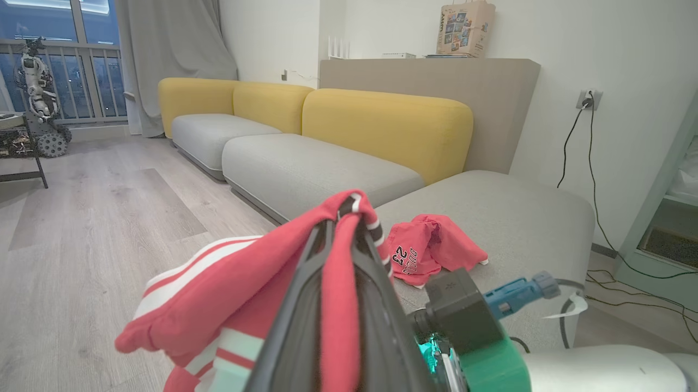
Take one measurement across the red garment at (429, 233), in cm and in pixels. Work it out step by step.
Actual span ≈ 10.9 cm
Edge pixels: (422, 214), (441, 267)
Span in the image = √((441 - 422)² + (267 - 214)²) = 56 px
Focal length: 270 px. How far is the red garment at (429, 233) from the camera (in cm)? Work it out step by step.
Depth = focal length × actual span / span in the image = 270 × 10.9 / 56 = 52.6 cm
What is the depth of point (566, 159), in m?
1.332
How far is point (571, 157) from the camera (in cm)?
131.5
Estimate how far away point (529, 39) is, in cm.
135.2
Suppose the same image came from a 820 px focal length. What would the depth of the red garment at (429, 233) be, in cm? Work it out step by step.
Depth = focal length × actual span / span in the image = 820 × 10.9 / 56 = 159.6 cm
